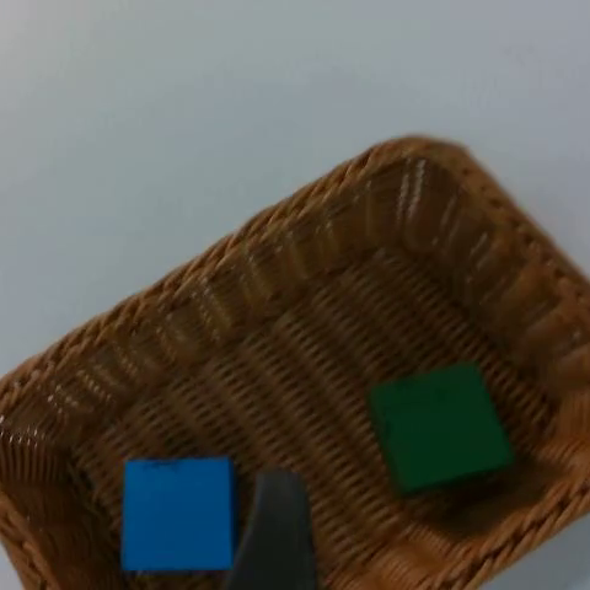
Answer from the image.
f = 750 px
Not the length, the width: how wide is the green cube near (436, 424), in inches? I'd put it at 2.1 in.
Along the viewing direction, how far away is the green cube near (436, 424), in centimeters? Its depth is about 34.1 cm.
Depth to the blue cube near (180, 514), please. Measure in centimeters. Around 34.2 cm.
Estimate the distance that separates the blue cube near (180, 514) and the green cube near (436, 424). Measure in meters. 0.124 m or so.
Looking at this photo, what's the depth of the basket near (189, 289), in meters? Approximately 0.375 m.
